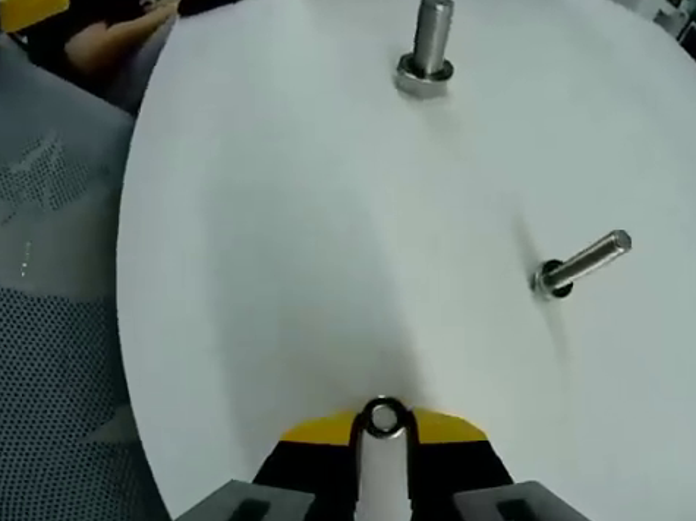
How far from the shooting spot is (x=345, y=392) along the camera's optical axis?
4.81 inches

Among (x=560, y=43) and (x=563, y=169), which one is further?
(x=560, y=43)

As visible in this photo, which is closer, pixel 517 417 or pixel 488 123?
pixel 517 417

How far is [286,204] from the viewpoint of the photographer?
15.5 cm

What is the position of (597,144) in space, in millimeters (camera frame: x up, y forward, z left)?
(88, 158, -177)

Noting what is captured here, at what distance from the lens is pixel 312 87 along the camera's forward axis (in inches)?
7.31

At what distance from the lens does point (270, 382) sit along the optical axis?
0.126 meters

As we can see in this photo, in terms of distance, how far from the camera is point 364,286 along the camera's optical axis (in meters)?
0.137

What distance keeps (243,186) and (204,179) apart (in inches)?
1.17

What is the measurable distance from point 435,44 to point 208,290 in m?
0.182

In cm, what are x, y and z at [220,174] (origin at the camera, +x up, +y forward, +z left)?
(5.0, 16.6, 7.5)

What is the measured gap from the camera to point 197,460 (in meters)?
0.115

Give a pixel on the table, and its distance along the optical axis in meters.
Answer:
[321,248], 0.145 meters

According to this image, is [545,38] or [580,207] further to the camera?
[545,38]

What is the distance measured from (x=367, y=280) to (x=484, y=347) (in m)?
0.061

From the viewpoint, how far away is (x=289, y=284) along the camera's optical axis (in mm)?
140

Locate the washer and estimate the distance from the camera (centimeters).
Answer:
(384, 417), 11.7 centimeters

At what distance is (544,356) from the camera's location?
0.118 meters

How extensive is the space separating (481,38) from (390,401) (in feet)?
0.942
